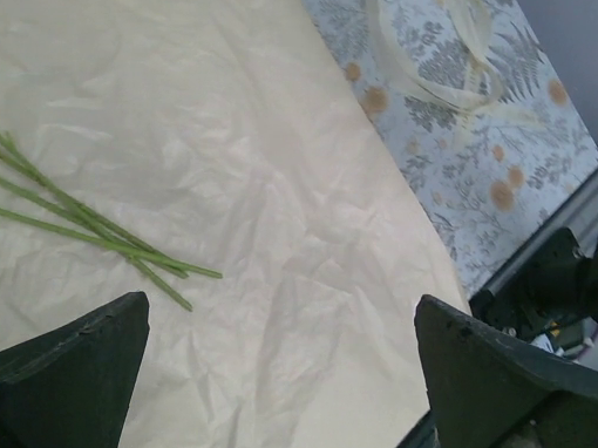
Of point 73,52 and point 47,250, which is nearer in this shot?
point 47,250

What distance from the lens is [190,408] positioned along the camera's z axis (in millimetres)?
350

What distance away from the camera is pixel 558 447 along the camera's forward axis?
0.232 feet

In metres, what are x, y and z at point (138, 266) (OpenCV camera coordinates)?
(-0.125, 0.033, 0.351)

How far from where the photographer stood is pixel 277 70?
1.486 feet

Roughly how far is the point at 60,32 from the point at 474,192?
1.494 feet

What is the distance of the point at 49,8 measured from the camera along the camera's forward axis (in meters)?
0.366

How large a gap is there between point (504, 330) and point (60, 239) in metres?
0.457

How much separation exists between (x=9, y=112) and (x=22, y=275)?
12.4 centimetres

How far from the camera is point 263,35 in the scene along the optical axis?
0.455 m

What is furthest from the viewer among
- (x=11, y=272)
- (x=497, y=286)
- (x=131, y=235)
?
(x=497, y=286)

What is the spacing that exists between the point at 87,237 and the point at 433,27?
1.562 ft

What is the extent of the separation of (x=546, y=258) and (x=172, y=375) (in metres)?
0.464

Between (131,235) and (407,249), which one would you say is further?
(407,249)

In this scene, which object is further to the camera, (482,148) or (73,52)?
(482,148)

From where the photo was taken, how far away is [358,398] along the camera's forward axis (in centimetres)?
41.5

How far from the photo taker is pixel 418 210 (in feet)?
1.609

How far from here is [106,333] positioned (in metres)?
0.112

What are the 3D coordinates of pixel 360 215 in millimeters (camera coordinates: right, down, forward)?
(61, -8, 459)

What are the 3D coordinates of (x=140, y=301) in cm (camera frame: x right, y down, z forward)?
(-4.9, 2.4, 13.9)

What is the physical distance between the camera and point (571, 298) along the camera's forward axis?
497mm

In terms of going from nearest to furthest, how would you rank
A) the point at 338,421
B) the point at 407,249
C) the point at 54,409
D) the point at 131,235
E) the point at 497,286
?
1. the point at 54,409
2. the point at 131,235
3. the point at 338,421
4. the point at 407,249
5. the point at 497,286

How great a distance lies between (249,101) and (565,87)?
1.781 ft
